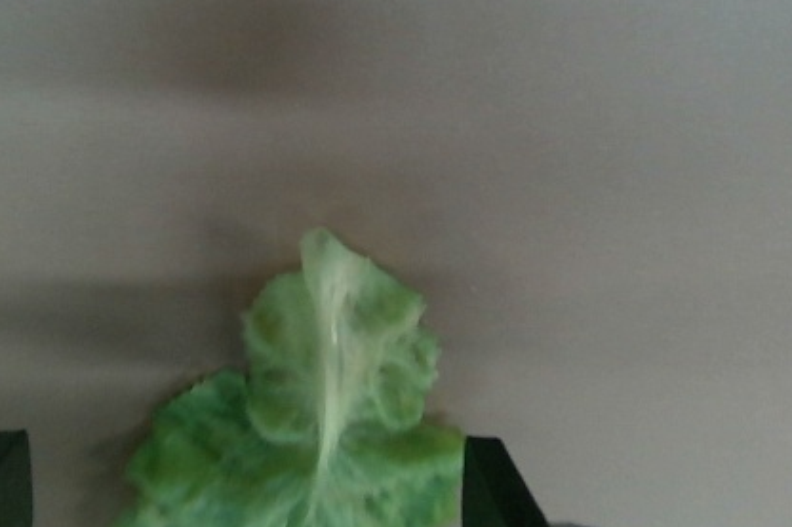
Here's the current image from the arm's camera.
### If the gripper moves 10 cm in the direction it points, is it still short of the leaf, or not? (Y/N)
N

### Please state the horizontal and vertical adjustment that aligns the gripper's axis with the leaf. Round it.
Right by 1 cm, down by 4 cm

